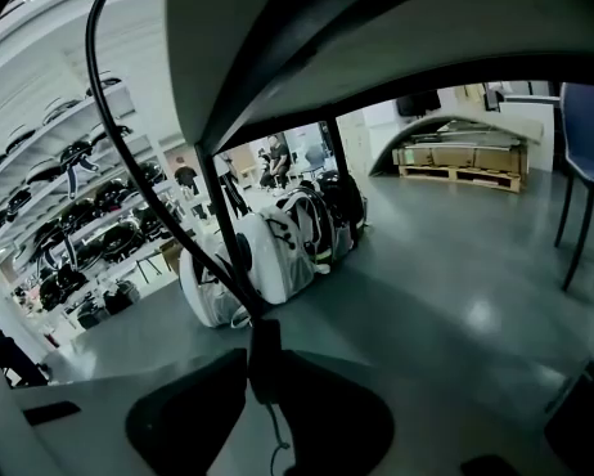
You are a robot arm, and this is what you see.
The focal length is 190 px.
What's the camera depth reading for point (91, 357)? A rough figure will do.
Answer: 72cm.
which one closer to camera, point (174, 306) or point (306, 162)?
Answer: Point (174, 306).
Which is farther out, point (288, 221) or point (370, 232)?
Answer: Point (370, 232).
